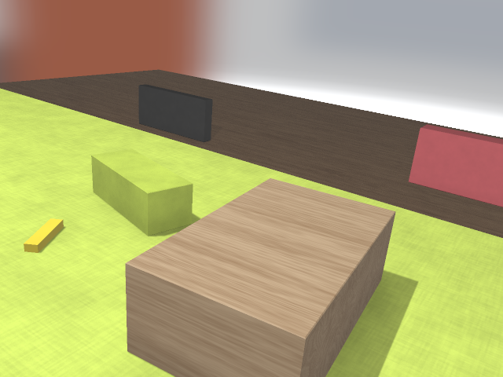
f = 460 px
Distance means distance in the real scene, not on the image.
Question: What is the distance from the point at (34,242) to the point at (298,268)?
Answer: Around 33 cm.

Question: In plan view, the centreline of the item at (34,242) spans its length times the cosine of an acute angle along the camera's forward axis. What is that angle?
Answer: Around 1°.

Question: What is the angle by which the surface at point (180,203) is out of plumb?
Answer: Around 0°.

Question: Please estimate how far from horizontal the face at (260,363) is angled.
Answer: Around 90°.

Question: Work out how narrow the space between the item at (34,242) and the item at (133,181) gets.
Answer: Around 8 cm.

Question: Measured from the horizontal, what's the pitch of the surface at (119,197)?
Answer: Around 90°.

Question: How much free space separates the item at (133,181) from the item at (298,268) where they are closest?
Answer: Around 10 cm.

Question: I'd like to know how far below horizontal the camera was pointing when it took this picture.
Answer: Around 22°.

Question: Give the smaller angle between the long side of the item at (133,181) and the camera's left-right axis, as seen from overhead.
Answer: Around 49°.

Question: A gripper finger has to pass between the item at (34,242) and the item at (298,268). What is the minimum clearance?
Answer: Around 20 cm.

